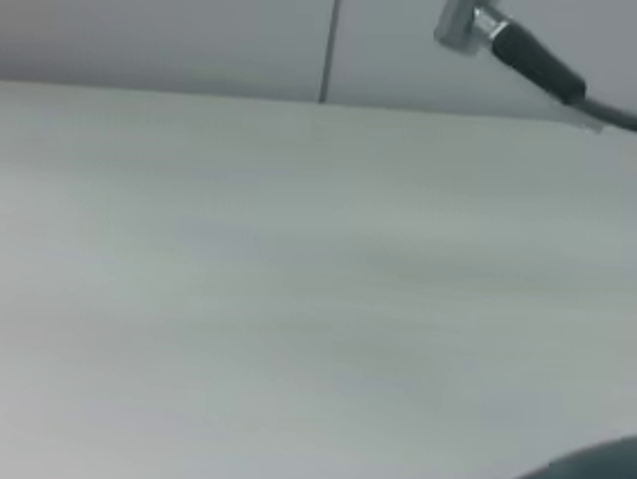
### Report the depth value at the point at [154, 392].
0.478 metres

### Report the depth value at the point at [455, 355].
0.542 metres

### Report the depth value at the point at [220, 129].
0.814 metres

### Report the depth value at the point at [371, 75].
0.908 metres

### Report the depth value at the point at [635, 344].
0.577 metres

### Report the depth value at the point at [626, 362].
0.557 metres

